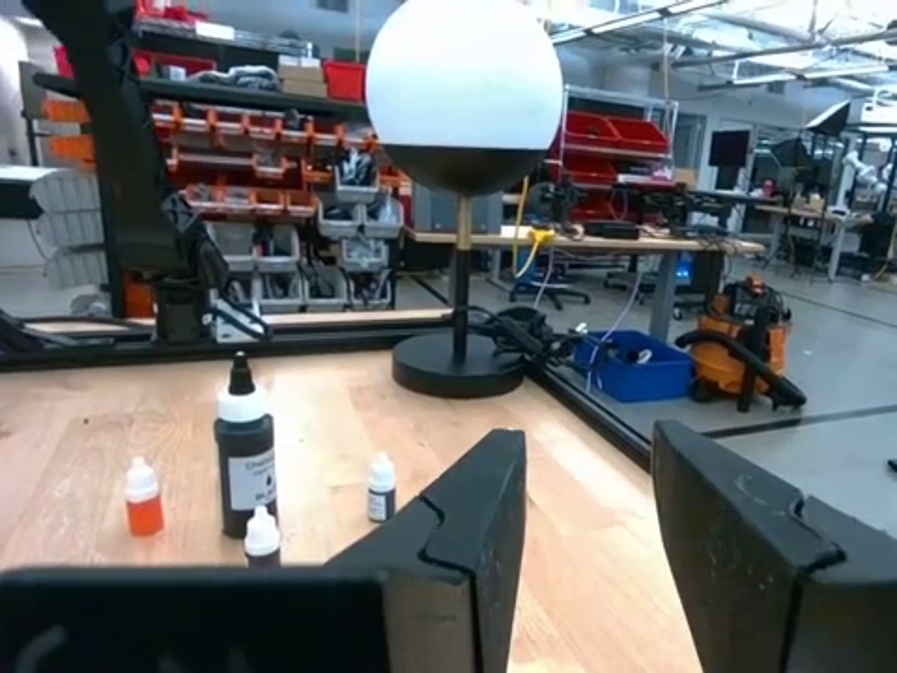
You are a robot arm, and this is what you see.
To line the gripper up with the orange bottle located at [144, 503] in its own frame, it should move 259 millimeters to the left and 177 millimeters down.
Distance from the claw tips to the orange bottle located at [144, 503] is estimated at 386 millimeters.
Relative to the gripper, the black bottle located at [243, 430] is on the left.
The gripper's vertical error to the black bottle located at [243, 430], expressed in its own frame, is 128 millimeters down.
